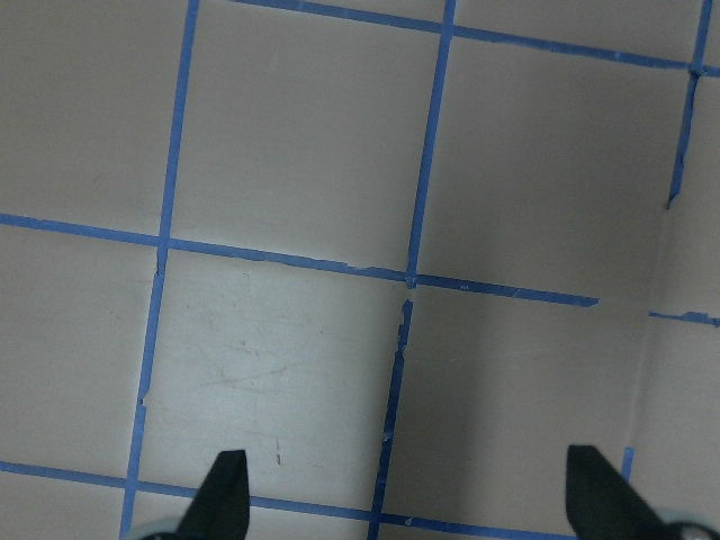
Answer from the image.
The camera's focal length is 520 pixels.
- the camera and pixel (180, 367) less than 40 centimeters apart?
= no
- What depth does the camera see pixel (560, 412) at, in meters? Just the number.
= 0.516
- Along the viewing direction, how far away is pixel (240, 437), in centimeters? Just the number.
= 51.0
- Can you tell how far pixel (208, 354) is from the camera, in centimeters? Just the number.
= 50.6
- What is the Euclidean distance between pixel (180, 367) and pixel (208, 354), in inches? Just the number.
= 1.2
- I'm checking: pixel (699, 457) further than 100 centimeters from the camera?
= no
